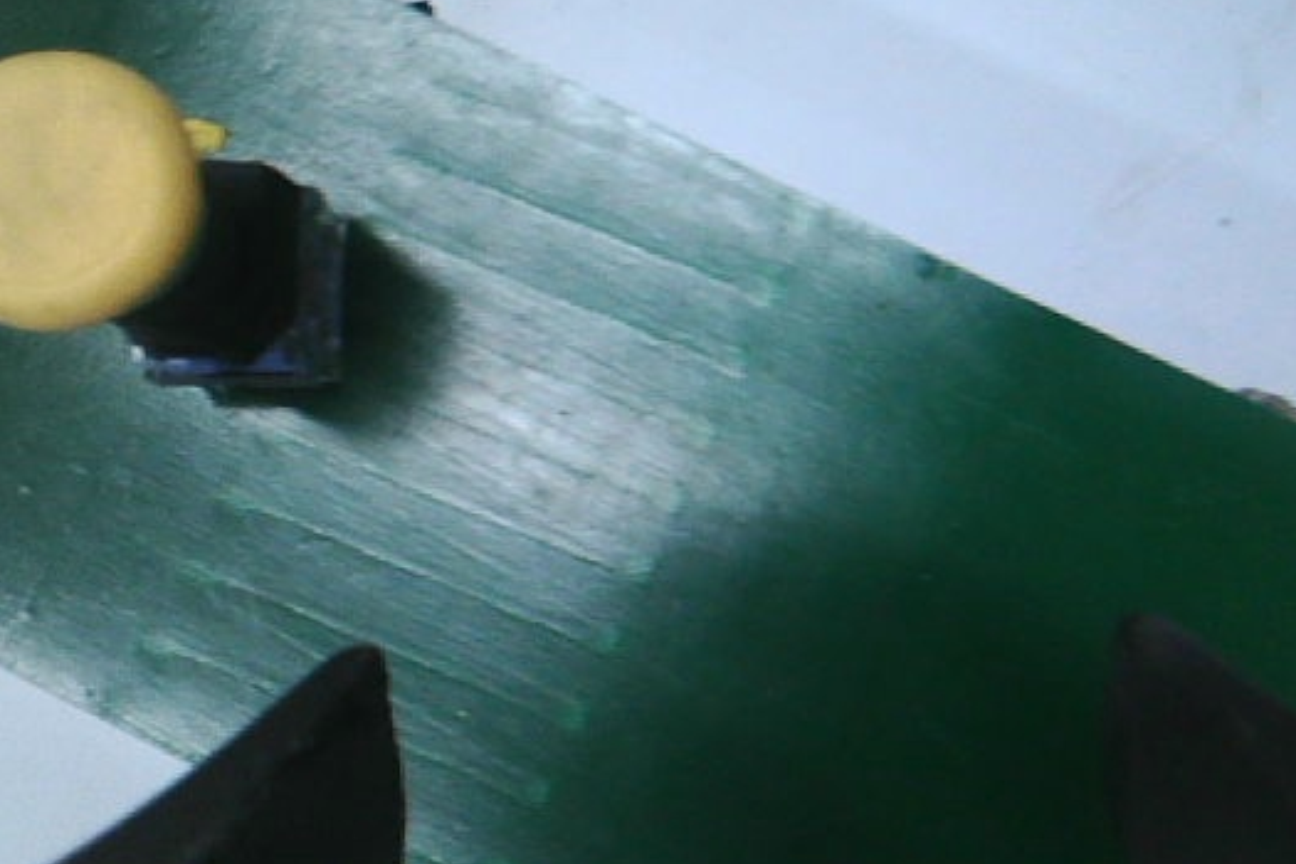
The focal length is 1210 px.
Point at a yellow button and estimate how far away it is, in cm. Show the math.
Pixel: (82, 203)
Edges: (80, 55), (80, 324)
Size in the image = 324 − 55 = 269 px
Real size ≈ 3.4 cm
Distance = focal length × real size ÷ size in the image = 1210 × 3.4 ÷ 269 = 15.3 cm
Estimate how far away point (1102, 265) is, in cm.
30.3
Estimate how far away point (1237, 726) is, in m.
0.091
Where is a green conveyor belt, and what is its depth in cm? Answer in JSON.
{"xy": [744, 529], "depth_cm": 22.7}
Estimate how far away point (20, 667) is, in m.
0.223
